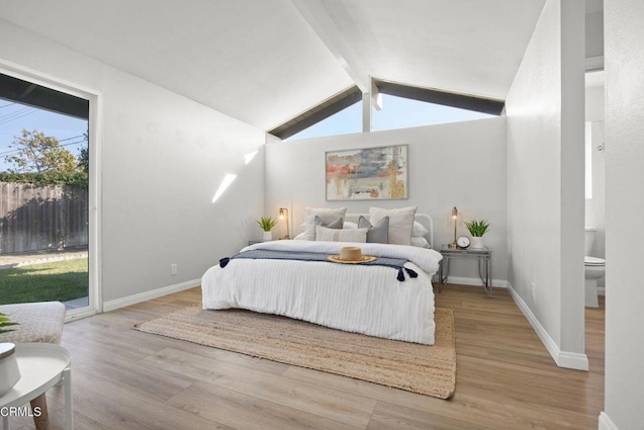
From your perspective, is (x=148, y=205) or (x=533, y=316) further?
(x=148, y=205)

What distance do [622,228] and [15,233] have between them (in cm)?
410

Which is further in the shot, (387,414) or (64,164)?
(64,164)

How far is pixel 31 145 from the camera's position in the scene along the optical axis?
2772 mm

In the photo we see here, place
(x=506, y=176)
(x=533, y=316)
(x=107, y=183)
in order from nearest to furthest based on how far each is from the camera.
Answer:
(x=533, y=316), (x=107, y=183), (x=506, y=176)

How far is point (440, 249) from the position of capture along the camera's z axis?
13.0 ft

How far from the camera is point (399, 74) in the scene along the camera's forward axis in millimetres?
4436

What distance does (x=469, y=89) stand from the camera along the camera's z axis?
4266 millimetres

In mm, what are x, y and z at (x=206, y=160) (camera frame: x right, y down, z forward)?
(-1647, -780, 4399)

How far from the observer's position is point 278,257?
3003 mm

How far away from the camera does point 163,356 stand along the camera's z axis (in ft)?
7.09

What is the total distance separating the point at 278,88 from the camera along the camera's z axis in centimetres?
457

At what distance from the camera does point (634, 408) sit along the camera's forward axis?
45.6 inches

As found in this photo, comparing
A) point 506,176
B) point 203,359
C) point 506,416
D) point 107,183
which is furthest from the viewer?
point 506,176

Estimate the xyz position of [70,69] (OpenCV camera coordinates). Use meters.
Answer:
(-2.38, -1.37, 2.91)

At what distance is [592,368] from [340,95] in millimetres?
4695

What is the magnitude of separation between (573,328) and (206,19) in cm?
393

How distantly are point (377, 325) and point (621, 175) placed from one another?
1755 mm

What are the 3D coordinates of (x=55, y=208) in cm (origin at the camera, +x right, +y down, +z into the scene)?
(-254, -6, 292)

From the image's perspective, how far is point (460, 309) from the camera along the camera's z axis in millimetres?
3155

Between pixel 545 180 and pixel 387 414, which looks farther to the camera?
pixel 545 180

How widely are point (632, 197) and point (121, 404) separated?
252 centimetres

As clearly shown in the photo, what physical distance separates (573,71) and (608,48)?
2.28ft
